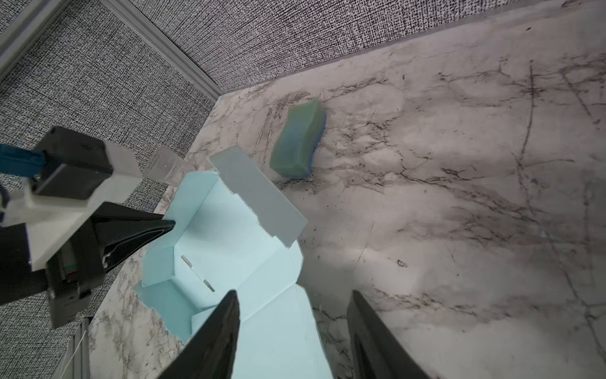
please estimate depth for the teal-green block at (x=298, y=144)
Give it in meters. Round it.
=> 0.30
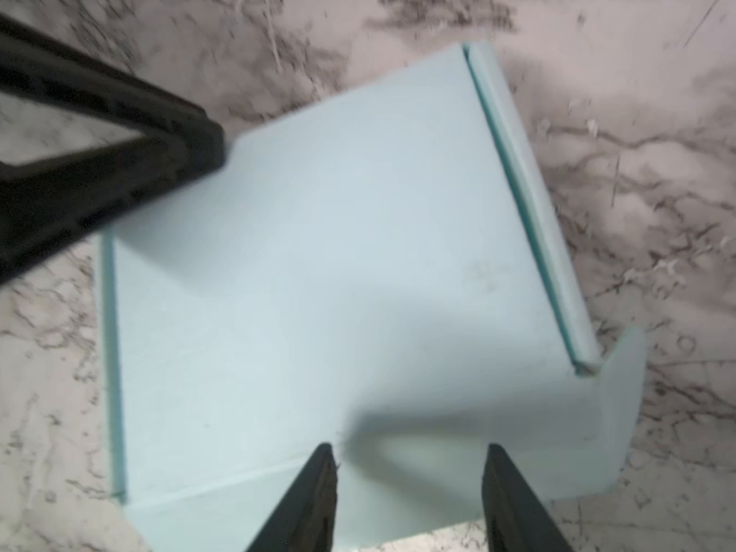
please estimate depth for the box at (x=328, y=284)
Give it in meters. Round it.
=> 0.11
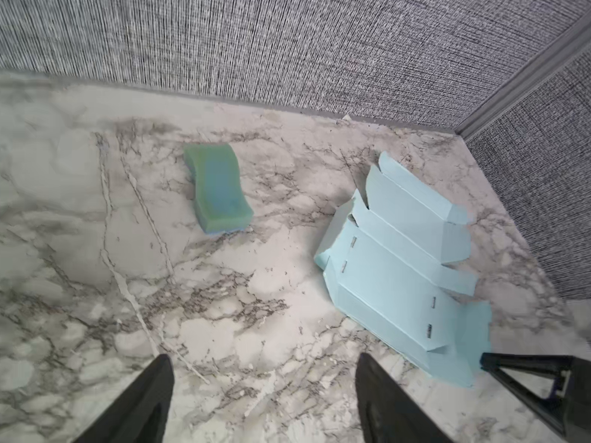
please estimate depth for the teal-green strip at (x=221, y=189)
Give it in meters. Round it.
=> 0.31
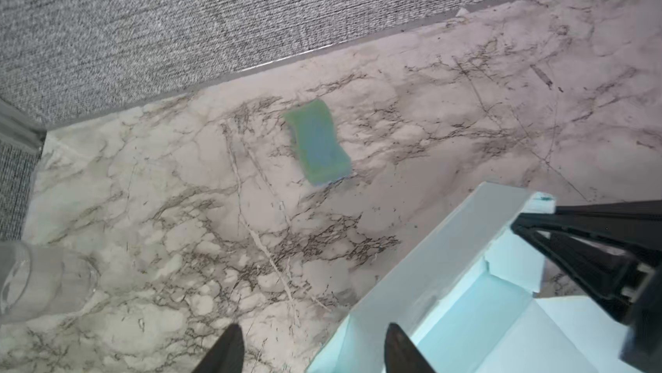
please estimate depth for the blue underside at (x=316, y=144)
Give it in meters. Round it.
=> 0.35
